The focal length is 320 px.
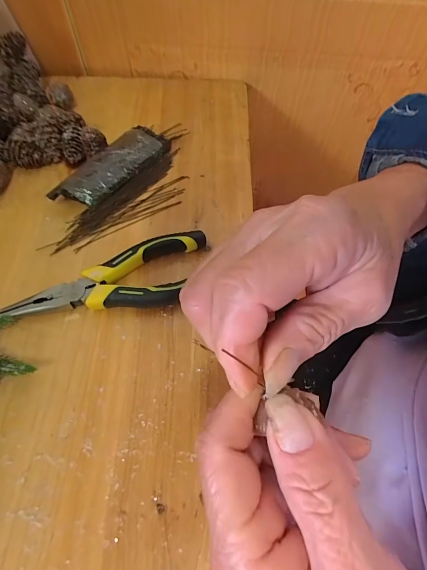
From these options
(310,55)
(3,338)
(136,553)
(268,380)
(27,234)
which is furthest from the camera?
(310,55)

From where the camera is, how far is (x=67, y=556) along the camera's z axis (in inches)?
6.48

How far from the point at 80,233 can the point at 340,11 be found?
33.8cm

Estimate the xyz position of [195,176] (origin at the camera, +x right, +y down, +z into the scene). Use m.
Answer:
(-0.017, -0.103, 0.303)

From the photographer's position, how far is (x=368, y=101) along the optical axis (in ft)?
1.29

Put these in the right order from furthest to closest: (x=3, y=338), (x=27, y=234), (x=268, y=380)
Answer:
(x=27, y=234) → (x=3, y=338) → (x=268, y=380)

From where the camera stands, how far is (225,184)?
0.30 m

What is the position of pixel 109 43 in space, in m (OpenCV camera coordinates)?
(-0.118, -0.273, 0.359)

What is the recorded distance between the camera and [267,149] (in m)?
0.46

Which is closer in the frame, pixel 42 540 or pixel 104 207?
pixel 42 540

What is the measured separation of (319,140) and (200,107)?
0.610 ft

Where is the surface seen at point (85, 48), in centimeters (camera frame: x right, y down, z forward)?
(-14.7, -27.2, 36.3)

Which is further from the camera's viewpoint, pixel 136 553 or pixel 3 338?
pixel 3 338

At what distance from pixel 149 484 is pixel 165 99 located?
37.9 centimetres

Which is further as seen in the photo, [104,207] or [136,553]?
[104,207]

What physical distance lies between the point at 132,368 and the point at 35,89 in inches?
12.39

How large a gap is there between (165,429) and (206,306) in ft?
0.38

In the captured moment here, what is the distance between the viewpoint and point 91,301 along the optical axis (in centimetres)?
22.3

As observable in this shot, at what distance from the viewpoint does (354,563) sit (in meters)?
0.09

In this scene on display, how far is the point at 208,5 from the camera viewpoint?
12.80 inches

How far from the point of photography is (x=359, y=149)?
0.45 meters

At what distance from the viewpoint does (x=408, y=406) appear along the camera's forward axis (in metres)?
0.26

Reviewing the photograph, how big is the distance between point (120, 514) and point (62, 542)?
3.1cm
